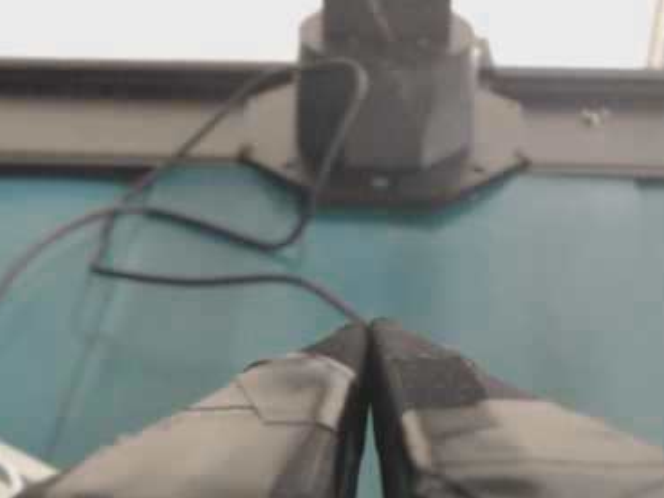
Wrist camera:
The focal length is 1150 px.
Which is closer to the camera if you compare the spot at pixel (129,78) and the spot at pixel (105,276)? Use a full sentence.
Between the spot at pixel (129,78) and the spot at pixel (105,276), the one that comes first in depth is the spot at pixel (105,276).

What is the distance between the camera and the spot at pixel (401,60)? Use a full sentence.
From the lens, the spot at pixel (401,60) is about 750 millimetres away.

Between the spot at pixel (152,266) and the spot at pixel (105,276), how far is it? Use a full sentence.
The real-world distance between the spot at pixel (105,276) and the spot at pixel (152,266) is approximately 29 millimetres.

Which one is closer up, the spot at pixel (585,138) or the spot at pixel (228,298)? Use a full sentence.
Between the spot at pixel (585,138) and the spot at pixel (228,298), the one more in the foreground is the spot at pixel (228,298).

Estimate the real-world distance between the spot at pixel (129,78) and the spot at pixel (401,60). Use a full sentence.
A string stretched from the spot at pixel (129,78) to the spot at pixel (401,60) would measure 289 millimetres.

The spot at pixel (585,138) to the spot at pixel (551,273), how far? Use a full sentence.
From the spot at pixel (585,138) to the spot at pixel (551,273) it is 200 millimetres.

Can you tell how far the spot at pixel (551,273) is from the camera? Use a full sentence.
The depth at the spot at pixel (551,273) is 698 millimetres.

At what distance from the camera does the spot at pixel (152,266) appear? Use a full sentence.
The depth of the spot at pixel (152,266) is 709 millimetres.

